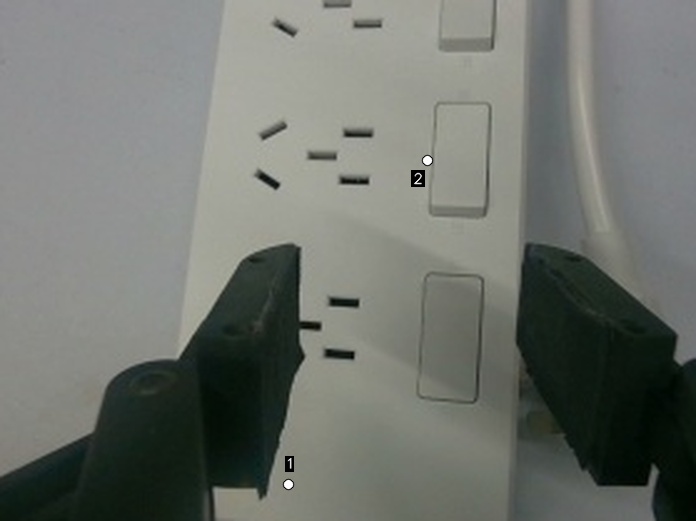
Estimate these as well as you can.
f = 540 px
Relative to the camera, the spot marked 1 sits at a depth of 0.130 meters.
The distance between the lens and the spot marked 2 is 0.135 meters.
